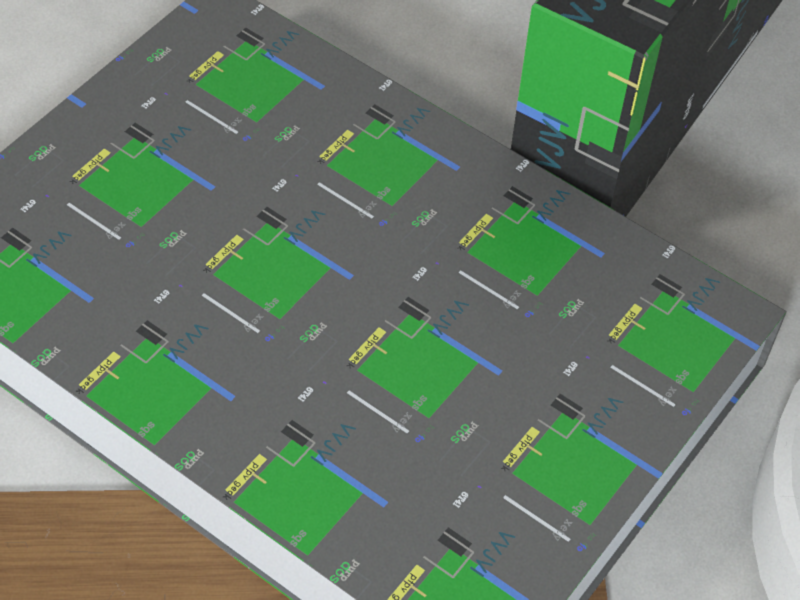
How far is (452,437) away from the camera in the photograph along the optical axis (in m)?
0.450

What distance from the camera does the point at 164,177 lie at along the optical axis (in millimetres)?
499

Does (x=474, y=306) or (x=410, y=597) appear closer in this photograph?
(x=410, y=597)

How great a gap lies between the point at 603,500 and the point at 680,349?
5.6 cm

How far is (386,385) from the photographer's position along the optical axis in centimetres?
45.9

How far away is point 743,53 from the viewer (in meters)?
0.582

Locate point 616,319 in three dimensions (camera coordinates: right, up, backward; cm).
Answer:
(6.3, -0.6, -47.6)

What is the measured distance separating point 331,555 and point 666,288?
0.132 m

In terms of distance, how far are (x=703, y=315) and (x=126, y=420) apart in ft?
0.554

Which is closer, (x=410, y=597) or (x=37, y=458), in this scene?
(x=410, y=597)

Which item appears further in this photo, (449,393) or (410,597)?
(449,393)

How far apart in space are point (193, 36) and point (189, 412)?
0.472 feet

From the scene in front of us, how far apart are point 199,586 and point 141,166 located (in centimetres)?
13.2

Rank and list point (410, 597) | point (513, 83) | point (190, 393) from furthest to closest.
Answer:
point (513, 83) > point (190, 393) > point (410, 597)

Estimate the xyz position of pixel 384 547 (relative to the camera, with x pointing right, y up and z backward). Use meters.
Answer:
(-0.004, -0.065, -0.430)

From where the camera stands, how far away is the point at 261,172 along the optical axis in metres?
0.502

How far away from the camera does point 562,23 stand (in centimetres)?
46.4

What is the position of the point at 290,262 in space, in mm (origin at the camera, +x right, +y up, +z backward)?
(-32, 11, -483)

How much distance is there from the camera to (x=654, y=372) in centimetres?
46.5

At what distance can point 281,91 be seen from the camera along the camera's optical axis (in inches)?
20.55

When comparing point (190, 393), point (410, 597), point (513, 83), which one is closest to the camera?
point (410, 597)

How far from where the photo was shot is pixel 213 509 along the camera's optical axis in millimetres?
448

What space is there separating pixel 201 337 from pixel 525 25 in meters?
0.193
